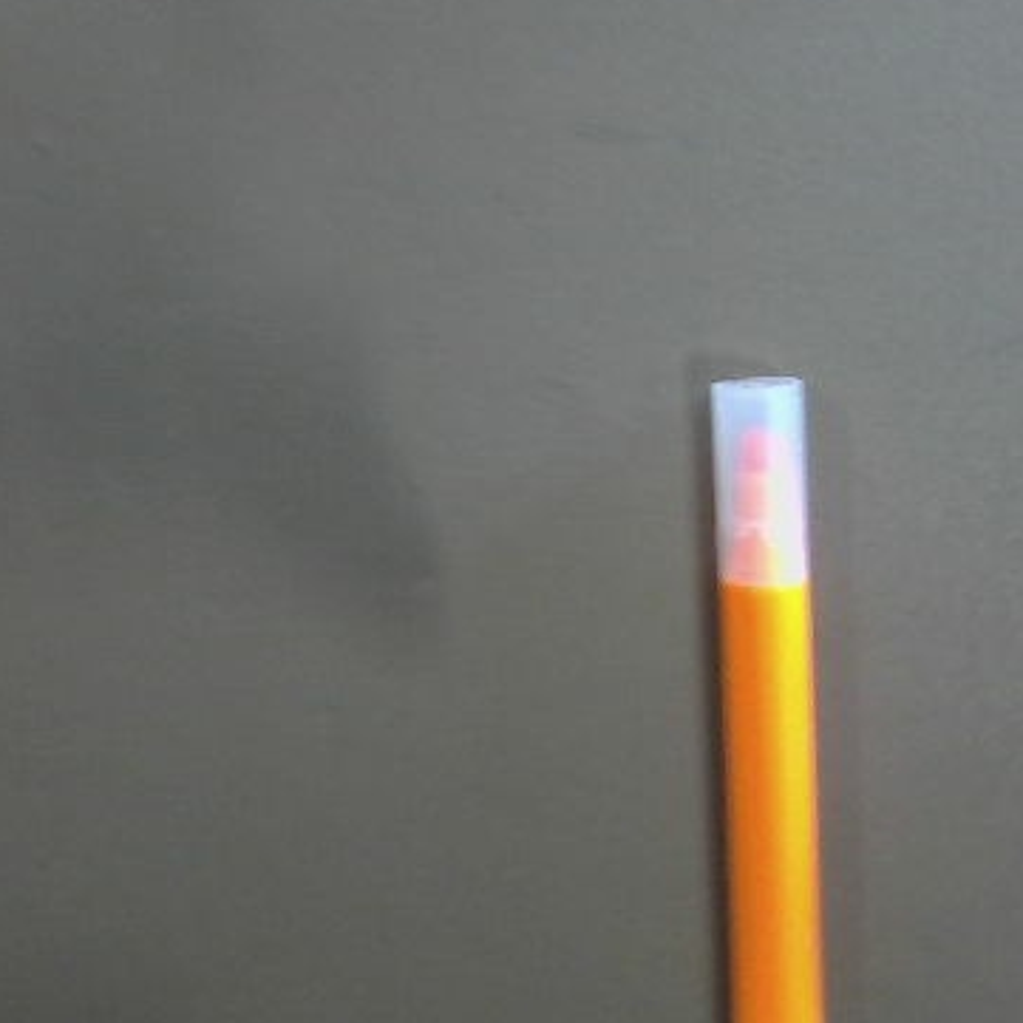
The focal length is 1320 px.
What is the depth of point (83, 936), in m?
0.244
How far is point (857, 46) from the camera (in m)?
0.240
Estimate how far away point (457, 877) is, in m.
0.249
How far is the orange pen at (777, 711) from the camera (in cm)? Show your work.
Physical span ≈ 1.7 cm
Edge pixels: (724, 713), (815, 710)
Span in pixels = √((815 − 724)² + (713 − 710)²) = 91 px
Distance from the camera = focal length × physical span ÷ span in pixels = 1320 × 1.7 ÷ 91 = 24.7 cm
